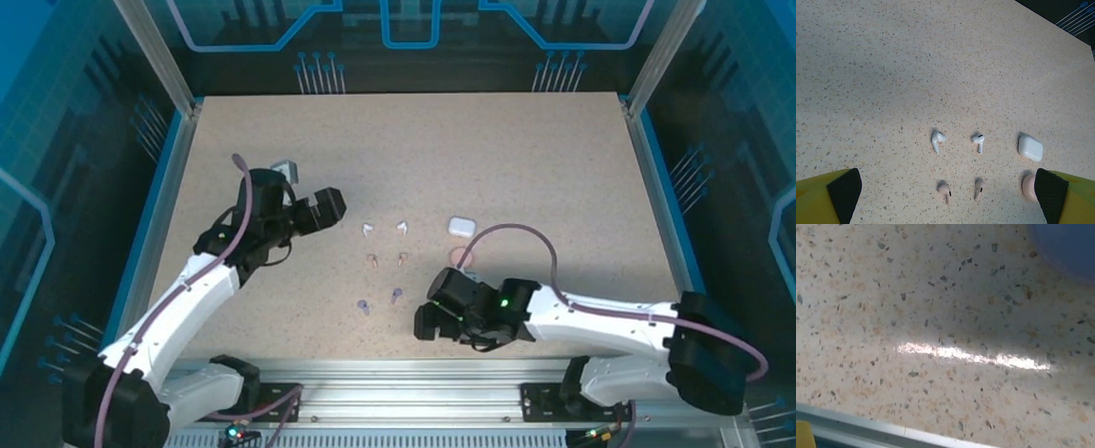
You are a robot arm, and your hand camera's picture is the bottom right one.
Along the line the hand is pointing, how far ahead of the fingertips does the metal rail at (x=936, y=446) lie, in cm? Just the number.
4.4

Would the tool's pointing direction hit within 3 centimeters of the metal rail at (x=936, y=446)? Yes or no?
no

